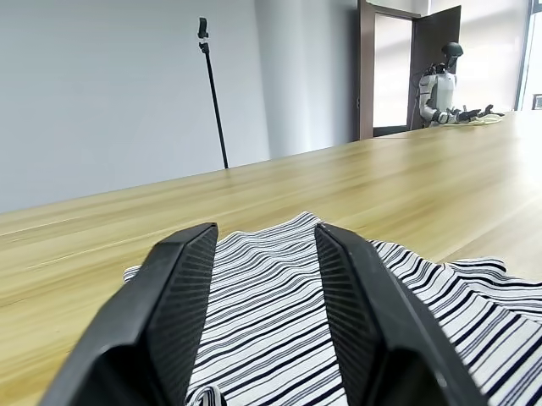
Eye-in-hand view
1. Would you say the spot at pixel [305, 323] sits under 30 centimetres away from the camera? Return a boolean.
true
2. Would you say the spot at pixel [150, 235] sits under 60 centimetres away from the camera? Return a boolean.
true
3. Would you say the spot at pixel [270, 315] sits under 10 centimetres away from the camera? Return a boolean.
false
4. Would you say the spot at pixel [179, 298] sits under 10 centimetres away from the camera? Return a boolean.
true
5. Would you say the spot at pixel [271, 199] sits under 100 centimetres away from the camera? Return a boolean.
true
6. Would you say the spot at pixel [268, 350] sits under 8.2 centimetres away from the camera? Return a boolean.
false
